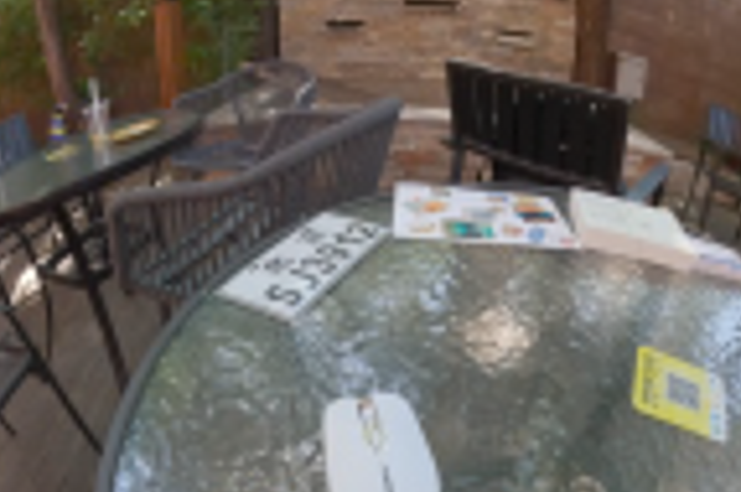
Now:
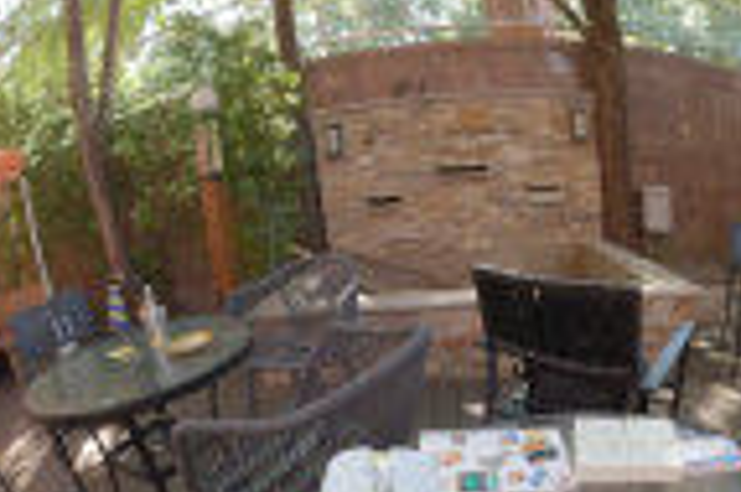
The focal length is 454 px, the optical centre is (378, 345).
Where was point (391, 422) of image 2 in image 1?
[352, 194]
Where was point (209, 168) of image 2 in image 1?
out of view
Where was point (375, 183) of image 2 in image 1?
[338, 7]
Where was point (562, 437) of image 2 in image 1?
[556, 206]
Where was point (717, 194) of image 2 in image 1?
[695, 80]
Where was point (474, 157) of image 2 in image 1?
out of view
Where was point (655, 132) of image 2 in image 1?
[640, 8]
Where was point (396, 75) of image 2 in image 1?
out of view
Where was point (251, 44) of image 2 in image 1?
out of view
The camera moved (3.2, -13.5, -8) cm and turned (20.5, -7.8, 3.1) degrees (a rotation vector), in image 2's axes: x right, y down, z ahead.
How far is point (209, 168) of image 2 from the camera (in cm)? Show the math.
Same point in image 1: out of view, so can't triangulate
Estimated depth ≈ 314.6 cm
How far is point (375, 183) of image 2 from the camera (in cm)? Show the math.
Same point in image 1: (338, 7)
Lens distortion: too large to triangulate
Estimated depth ≈ 398.2 cm
